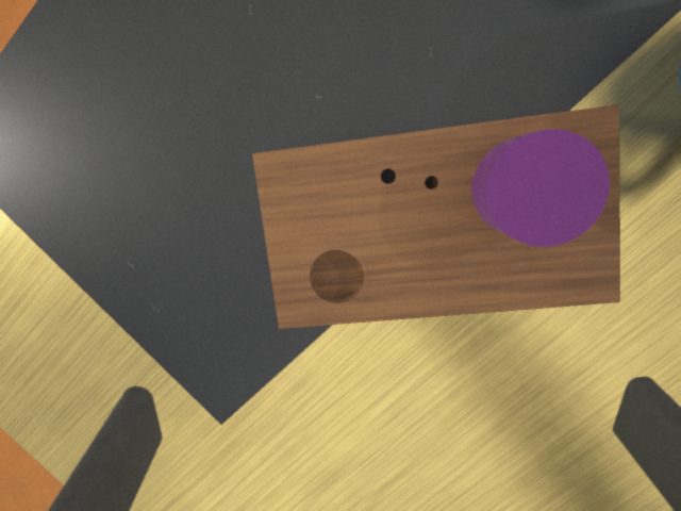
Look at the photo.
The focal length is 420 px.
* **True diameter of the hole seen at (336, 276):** 1.0 inches
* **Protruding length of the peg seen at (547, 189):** 1.1 inches
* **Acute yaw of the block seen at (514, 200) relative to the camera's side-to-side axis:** 7 deg
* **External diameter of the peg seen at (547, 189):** 1.6 inches
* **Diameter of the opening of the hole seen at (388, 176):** 0.3 inches
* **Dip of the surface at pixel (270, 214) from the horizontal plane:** 0 deg
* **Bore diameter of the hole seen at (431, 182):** 0.2 inches
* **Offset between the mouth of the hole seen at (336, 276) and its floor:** 0.4 inches
